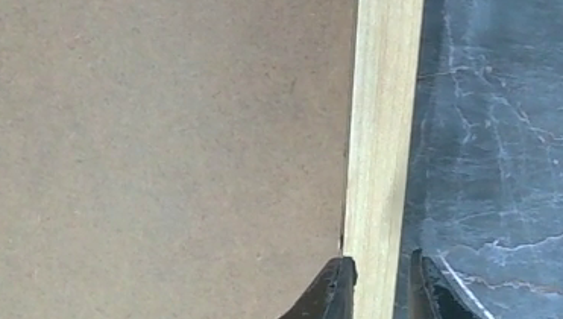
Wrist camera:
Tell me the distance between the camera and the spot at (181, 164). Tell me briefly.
Maybe 19.4 centimetres.
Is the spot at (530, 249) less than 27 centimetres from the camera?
yep
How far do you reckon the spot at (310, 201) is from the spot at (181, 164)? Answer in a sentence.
It comes to 3.8 centimetres.
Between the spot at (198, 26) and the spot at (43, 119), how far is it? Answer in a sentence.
It comes to 5.3 centimetres.
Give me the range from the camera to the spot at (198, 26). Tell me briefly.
About 18.0 centimetres from the camera.
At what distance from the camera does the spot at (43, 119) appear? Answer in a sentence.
I'd say 19.7 centimetres.
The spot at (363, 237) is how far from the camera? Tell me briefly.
Roughly 18.9 centimetres from the viewpoint.
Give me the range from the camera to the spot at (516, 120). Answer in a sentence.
I'd say 17.1 centimetres.
